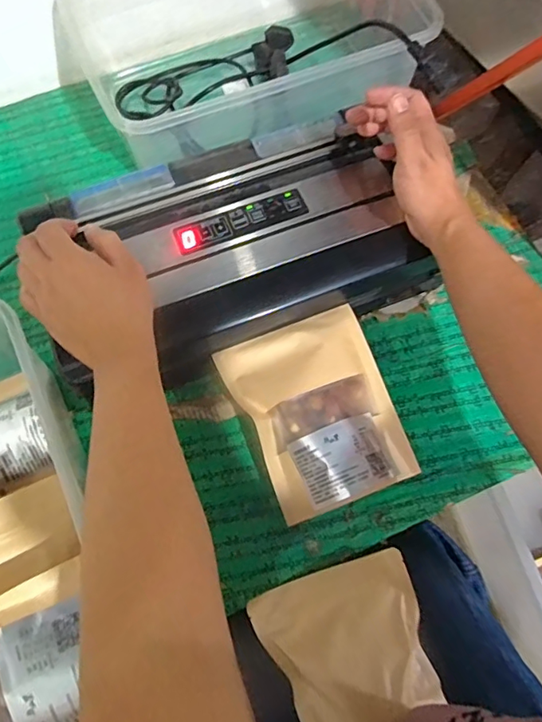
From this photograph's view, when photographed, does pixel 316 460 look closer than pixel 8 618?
No

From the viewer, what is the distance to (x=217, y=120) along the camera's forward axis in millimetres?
624

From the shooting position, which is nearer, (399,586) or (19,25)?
(399,586)

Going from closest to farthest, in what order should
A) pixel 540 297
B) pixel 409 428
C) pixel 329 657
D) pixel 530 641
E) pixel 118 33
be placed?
pixel 540 297
pixel 329 657
pixel 409 428
pixel 118 33
pixel 530 641

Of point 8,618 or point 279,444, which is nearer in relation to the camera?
point 8,618

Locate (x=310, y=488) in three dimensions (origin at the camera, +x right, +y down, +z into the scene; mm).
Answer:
(34, 108, 446)

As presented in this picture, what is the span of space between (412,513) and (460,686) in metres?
0.15

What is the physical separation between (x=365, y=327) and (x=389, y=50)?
27.5cm

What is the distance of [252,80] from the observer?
66.7cm

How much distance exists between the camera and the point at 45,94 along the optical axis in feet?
2.21

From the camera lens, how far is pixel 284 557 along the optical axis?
46.2cm

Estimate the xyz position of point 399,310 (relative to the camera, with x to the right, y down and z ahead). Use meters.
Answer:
(0.136, -0.053, 0.551)

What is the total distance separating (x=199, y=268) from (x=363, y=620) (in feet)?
1.11

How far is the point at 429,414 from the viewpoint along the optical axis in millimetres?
511

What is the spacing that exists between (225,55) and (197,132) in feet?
0.45

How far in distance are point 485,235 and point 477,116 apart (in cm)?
51.2

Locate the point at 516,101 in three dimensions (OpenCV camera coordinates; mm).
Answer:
(282, -298, 602)

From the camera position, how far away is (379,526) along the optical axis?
1.551 ft

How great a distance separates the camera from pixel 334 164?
517 mm

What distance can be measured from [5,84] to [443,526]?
0.97 m

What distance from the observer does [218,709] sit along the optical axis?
0.24m

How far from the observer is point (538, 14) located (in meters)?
0.53

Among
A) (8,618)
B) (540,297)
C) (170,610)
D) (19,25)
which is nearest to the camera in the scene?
(170,610)
